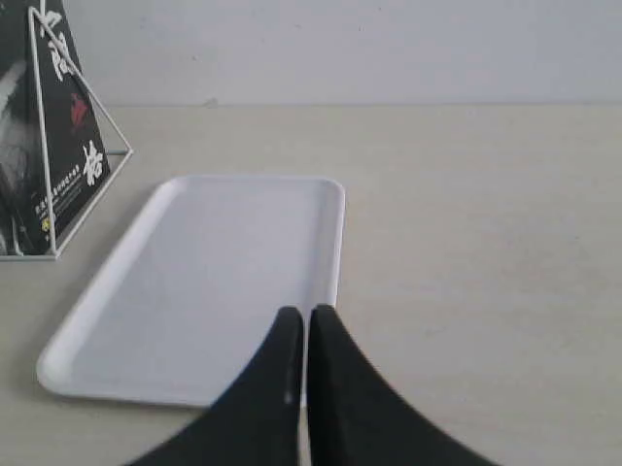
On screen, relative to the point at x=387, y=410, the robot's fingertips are higher.
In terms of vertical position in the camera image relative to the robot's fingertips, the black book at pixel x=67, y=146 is further up.
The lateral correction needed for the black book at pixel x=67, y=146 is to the left.
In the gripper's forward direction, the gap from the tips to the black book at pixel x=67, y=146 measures 35.3 cm.
